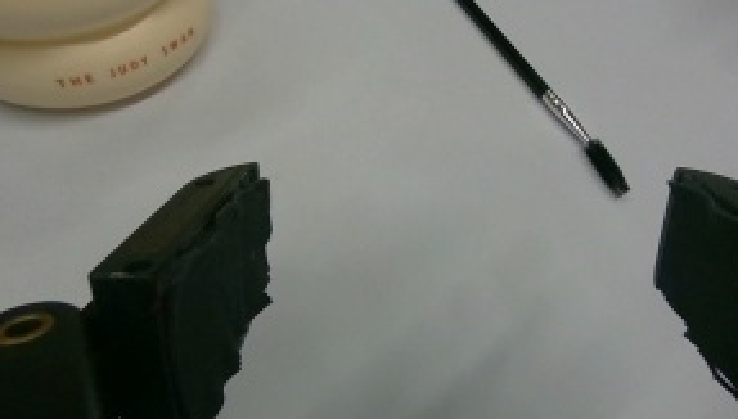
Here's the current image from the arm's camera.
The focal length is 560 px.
What distance is the brush at pixel (523, 73) from the camera at (inches)?
10
Next, the distance between the brush at pixel (523, 73) and point (551, 201). Use inches.
3
Find the distance between point (284, 183) and the camera. Use inches.
8
Depth to point (52, 232), please. Use inches.
8
Point (577, 386) is how far from the camera (inches)?
7
i need the depth for point (351, 163)
Use inches.
8
Is point (533, 374) nearer the camera than point (150, 11), or is it the reverse?
point (533, 374)
